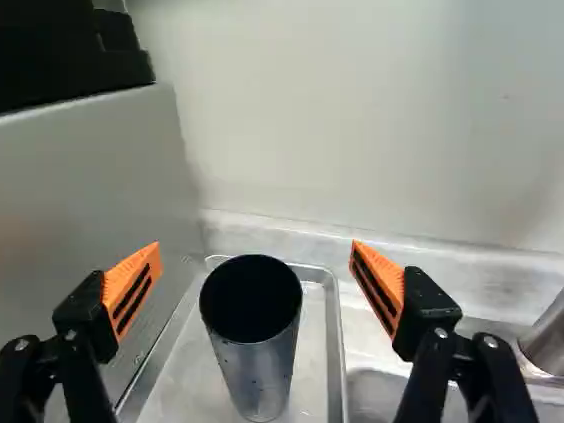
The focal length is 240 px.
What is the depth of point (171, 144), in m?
0.30
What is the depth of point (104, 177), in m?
0.21
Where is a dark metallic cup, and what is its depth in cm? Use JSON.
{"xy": [251, 295], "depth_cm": 25.8}
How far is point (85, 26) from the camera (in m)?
0.20
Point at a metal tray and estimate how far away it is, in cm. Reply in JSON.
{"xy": [178, 387], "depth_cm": 28.7}
